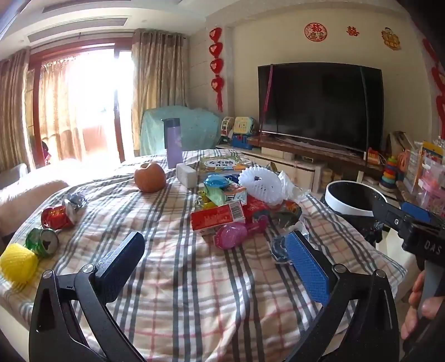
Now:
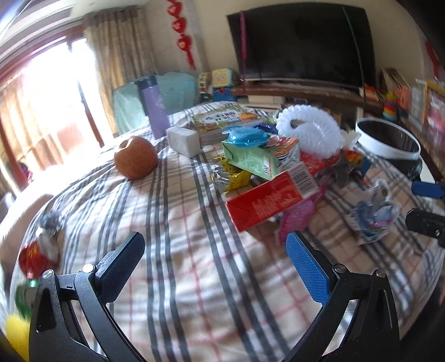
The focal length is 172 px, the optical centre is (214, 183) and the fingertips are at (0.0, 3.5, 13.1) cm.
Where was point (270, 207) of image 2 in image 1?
[213, 221]
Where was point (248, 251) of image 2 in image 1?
[197, 246]
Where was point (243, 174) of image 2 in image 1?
[210, 203]
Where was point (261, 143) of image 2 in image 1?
[220, 186]
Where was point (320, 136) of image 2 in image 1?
[265, 189]
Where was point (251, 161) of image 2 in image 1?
[215, 196]
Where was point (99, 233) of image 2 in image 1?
[112, 217]
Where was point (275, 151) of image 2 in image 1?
[227, 193]
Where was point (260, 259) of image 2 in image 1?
[202, 252]
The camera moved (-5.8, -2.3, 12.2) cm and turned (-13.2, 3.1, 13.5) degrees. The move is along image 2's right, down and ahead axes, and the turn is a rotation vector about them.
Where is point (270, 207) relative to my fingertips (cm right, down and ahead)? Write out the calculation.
In image 1: (213, 221)
Lens distortion: small
With the camera's turn undone = (213, 221) rotated by (13.2, -3.1, -13.5) degrees = (208, 181)
Shift in x = 208 - 270 = -62 px
Pixels from centre = 208 - 214 = -6 px
Depth = (focal length * move right - pixels from centre * move ahead) / shift = (172 * (-5.8) - (-6) * 12.2) / (-62) = (-997.6 - (-73.2)) / (-62) = -924.4 / (-62) = 14.9 cm
Right of the camera ≈ 5.1 cm
Down from the camera ≈ 2.1 cm
From the fingertips = (right, down, depth) - fingertips = (5.1, 2.1, 14.9) - (0.0, 3.5, 13.1) = (5.1, -1.4, 1.8) cm
Would the fingertips close on that exact spot? no
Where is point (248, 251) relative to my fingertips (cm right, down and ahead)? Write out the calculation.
In image 1: (197, 246)
Lens distortion: small
With the camera's turn undone = (197, 246) rotated by (13.2, -3.1, -13.5) degrees = (199, 207)
Shift in x = 199 - 248 = -49 px
Pixels from centre = 199 - 214 = -15 px
Depth = (focal length * move right - pixels from centre * move ahead) / shift = (172 * (-5.8) - (-15) * 12.2) / (-49) = (-997.6 - (-183)) / (-49) = -814.6 / (-49) = 16.6 cm
Right of the camera ≈ 3.6 cm
Down from the camera ≈ 7.1 cm
From the fingertips = (right, down, depth) - fingertips = (3.6, 7.1, 16.6) - (0.0, 3.5, 13.1) = (3.6, 3.6, 3.5) cm
Would the fingertips close on that exact spot? no
